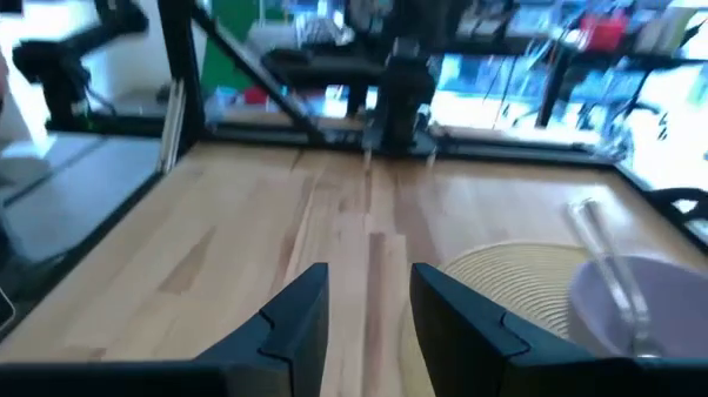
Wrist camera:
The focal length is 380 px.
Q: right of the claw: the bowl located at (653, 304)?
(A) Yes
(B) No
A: A
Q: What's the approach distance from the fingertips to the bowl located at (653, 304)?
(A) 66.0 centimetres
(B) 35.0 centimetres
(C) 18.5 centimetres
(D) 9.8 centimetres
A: C
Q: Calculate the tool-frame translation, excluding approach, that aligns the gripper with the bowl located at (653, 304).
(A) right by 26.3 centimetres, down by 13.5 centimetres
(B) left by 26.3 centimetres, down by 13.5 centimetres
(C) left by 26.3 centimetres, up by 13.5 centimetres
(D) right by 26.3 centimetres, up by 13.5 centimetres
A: A
